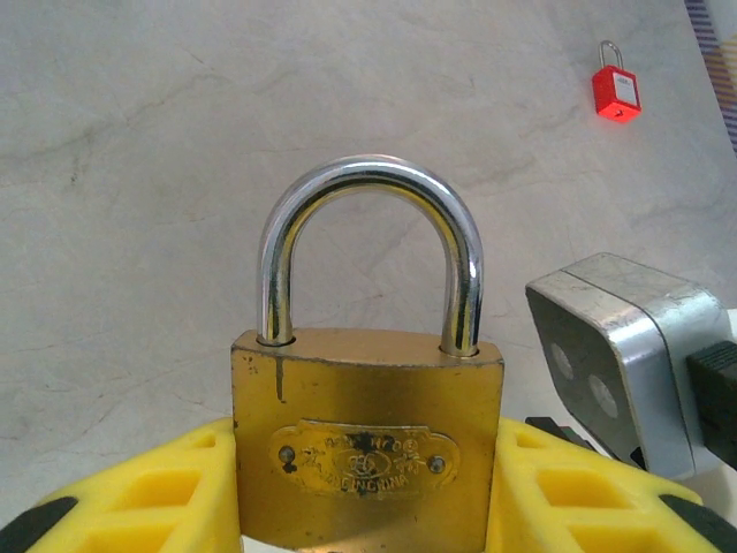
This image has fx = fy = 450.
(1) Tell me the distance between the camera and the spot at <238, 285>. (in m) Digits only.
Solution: 0.273
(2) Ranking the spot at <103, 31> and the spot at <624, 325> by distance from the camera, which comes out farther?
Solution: spot at <103, 31>
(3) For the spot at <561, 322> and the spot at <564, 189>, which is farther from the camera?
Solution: spot at <564, 189>
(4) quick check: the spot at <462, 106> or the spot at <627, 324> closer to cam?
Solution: spot at <627, 324>
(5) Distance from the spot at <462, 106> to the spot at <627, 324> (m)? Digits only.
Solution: 0.335
